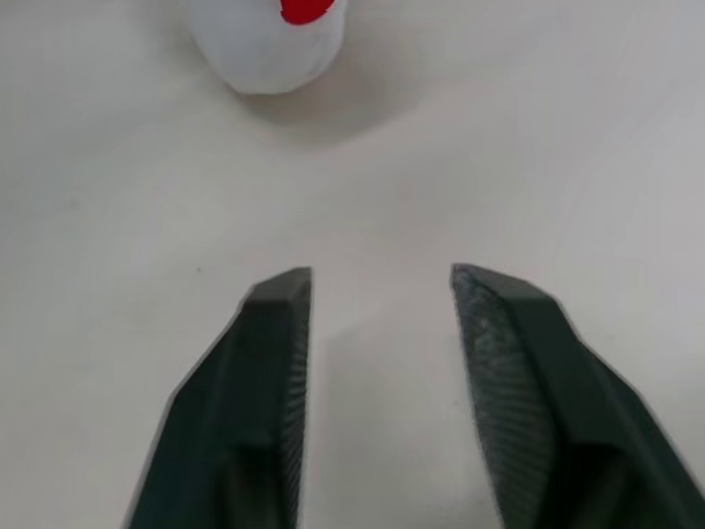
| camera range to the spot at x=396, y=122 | 15.8 centimeters |
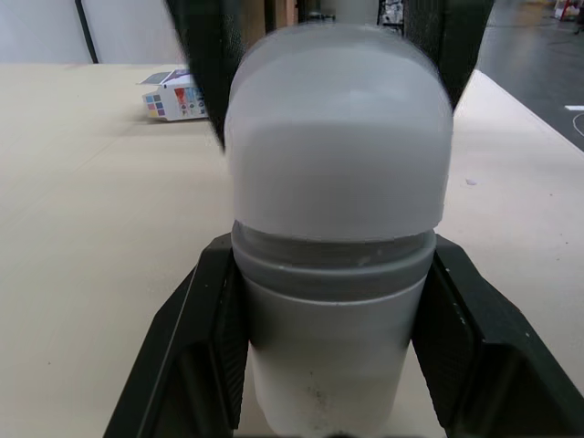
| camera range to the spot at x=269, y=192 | 5.9 centimeters |
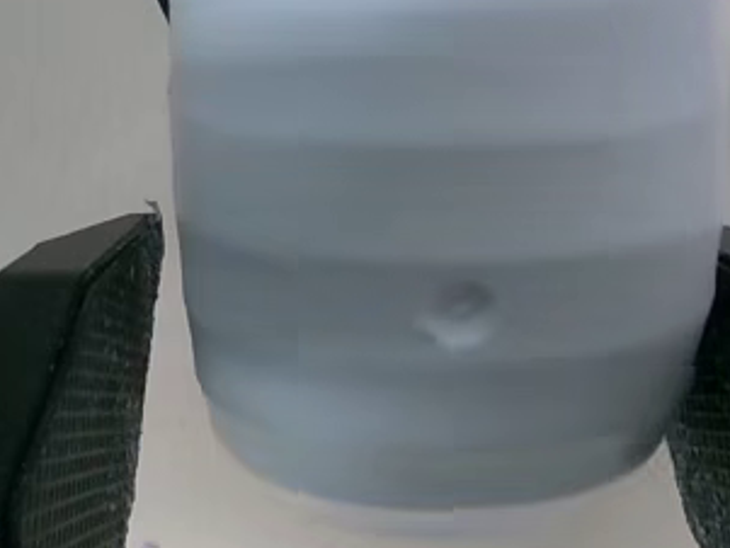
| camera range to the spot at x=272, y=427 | 8.1 centimeters |
